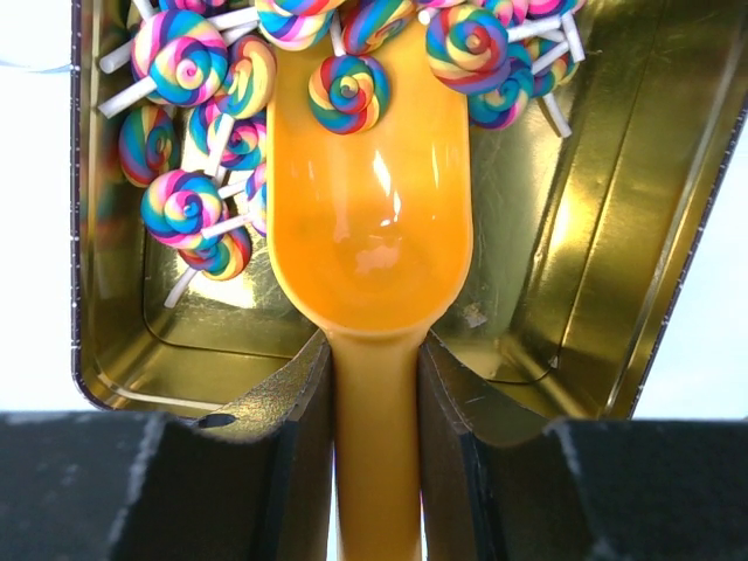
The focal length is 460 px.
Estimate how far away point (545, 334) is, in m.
0.194
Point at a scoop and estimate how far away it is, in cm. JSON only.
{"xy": [369, 221], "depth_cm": 13.9}
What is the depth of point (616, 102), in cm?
17.0
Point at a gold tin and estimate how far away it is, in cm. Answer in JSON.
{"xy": [590, 219], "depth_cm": 17.8}
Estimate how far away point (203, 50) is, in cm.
12.7
